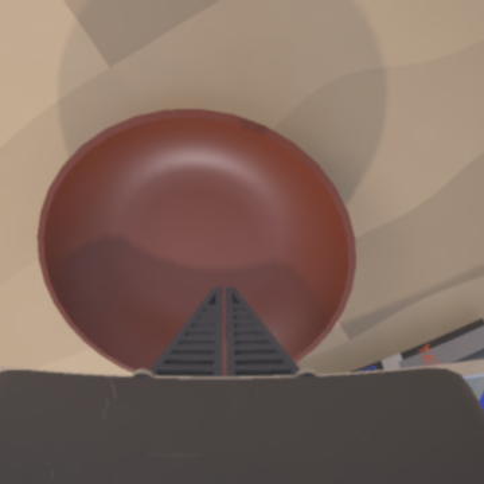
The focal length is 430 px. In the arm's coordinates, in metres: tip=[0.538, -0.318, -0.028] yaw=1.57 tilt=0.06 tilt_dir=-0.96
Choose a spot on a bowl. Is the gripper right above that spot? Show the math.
Bowl: at (192, 234)
Going straight down, the gripper lands at: (229, 232)
Error right in the picture ~ -0.016 m
Error up in the picture ~ -0.001 m
Picture right, in the arm's axes = (cos(yaw), sin(yaw)) = (cos(1.57), sin(1.57)) = (0.001, 1.000)
Picture up, in the arm's axes = (-sin(yaw), cos(yaw)) = (-1.000, 0.001)
Move = error right * picture right + error up * picture up = -0.016 * (0.001, 1.000) + (-0.001) * (-1.000, 0.001) = (0.001, -0.016) m
Goal = tip + move = (0.538, -0.318) + (0.001, -0.016) = (0.539, -0.334) m
Distance to move = sqrt(0.001**2 + (-0.016)**2) = 0.016 m
Lined up (within 0.02 m)? 0.016 < 0.02, so yes
